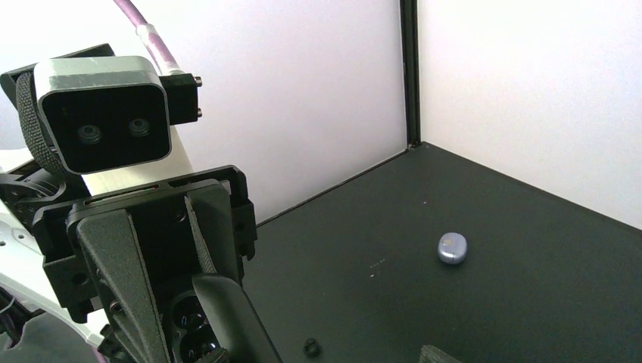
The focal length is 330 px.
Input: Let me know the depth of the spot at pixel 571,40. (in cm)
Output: 52.9 cm
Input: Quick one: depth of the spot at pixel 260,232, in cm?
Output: 73.2 cm
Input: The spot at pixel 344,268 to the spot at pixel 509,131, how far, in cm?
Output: 45.7 cm
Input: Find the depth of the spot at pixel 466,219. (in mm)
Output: 641 mm
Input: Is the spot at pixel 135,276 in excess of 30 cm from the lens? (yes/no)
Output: no
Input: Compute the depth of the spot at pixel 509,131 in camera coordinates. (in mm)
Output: 693 mm
